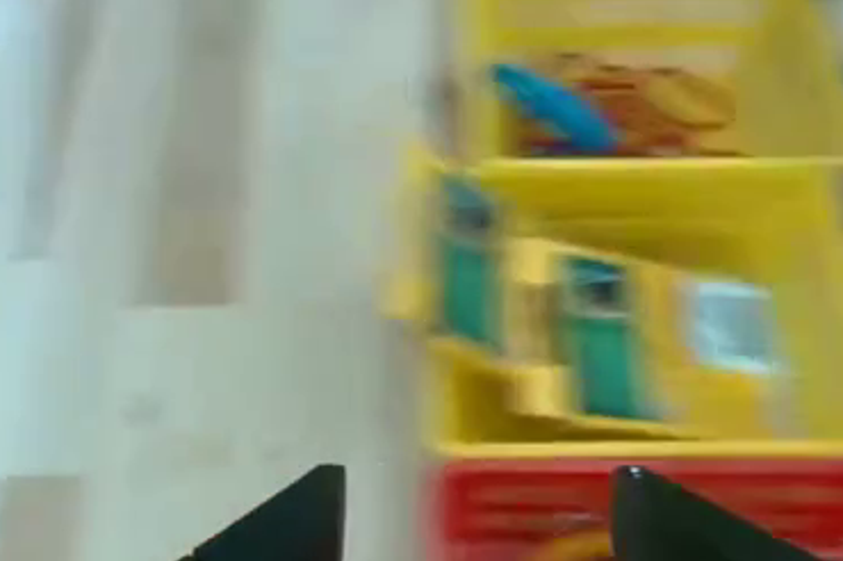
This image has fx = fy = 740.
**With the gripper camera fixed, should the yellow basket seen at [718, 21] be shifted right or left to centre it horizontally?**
left

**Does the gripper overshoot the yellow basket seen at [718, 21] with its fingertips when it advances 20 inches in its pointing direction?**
yes

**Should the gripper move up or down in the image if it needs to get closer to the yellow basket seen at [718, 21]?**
up

